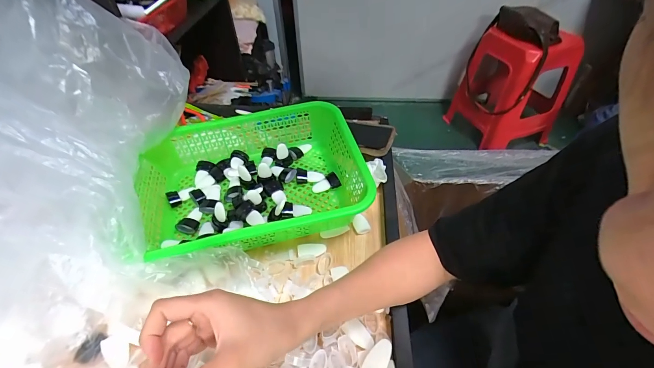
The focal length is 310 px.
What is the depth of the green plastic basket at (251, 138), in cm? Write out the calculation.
Endpoints: (139, 202), (363, 159)
Real span ≈ 37.7 cm
Span in the image = √((363 − 139)² + (202 − 159)²) = 228 px
Distance = focal length × real span ÷ span in the image = 310 × 37.7 ÷ 228 = 51.3 cm
